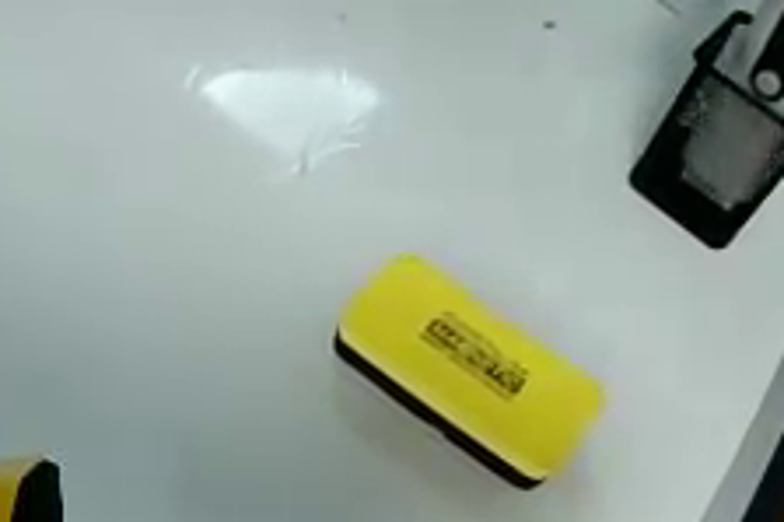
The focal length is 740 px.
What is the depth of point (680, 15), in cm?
56.7
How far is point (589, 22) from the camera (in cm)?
52.5
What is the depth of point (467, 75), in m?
0.452
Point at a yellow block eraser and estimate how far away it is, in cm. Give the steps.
Pixel: (509, 401)
Opposite edges: (359, 295), (576, 448)
Apparent span = √((576 − 359)² + (448 − 295)²) = 266 px
Physical span ≈ 10.9 cm
Depth = focal length × physical span ÷ apparent span = 740 × 10.9 ÷ 266 = 30.3 cm
